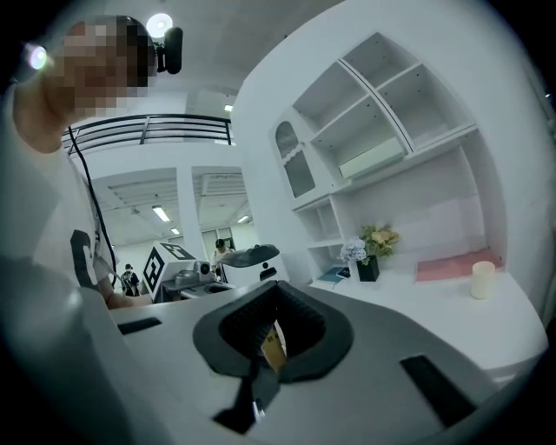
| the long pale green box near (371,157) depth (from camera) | 1.3 ft |
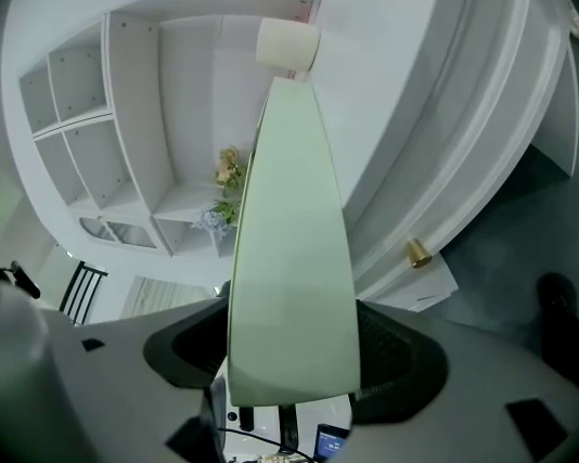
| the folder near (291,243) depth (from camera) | 0.3 ft |
